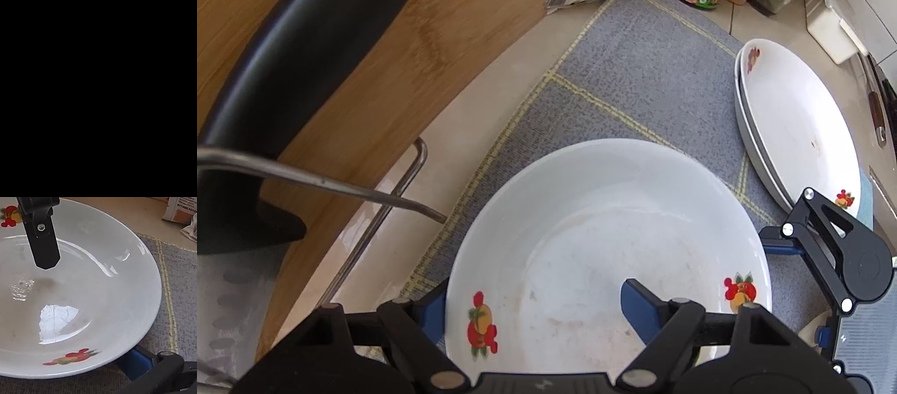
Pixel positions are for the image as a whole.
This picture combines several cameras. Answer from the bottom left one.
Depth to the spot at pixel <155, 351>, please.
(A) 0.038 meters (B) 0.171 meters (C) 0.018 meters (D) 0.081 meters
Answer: (B)
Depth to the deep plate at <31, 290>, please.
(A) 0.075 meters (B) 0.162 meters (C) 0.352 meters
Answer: (B)
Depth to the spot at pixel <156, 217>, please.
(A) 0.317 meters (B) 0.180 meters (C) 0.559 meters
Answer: (A)
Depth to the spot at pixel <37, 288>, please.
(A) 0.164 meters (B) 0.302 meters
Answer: (A)
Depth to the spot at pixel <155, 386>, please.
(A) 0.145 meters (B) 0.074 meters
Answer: (B)
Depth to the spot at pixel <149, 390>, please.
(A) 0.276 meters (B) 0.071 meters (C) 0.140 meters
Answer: (B)
